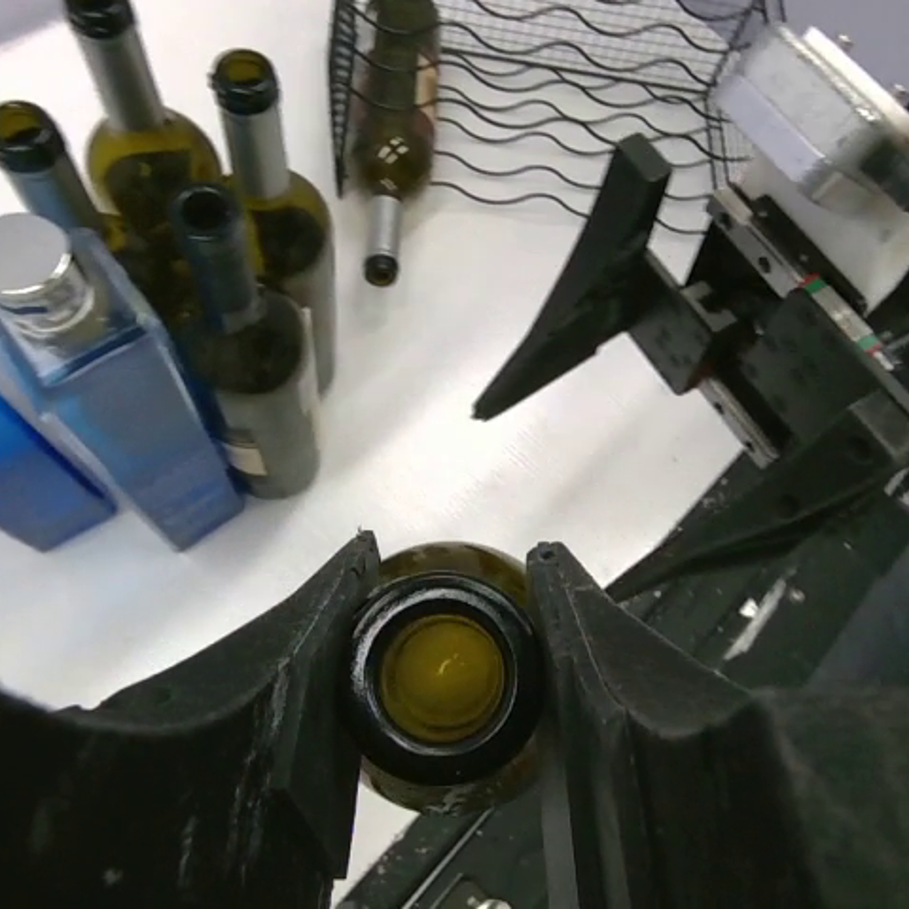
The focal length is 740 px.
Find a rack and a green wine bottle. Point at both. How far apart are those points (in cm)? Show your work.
Rack: pixel (548, 84), depth ~ 74.2 cm
Green wine bottle: pixel (396, 112), depth ~ 60.1 cm
Difference across the image ~ 16.5 cm
Depth difference = 74.2 - 60.1 = 14.1 cm
Distance = sqrt(difference across the image**2 + depth difference**2) = sqrt(16.5**2 + 14.1**2) = 21.7 cm
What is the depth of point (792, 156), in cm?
18.3
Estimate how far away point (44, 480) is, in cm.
42.9
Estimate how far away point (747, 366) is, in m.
0.260
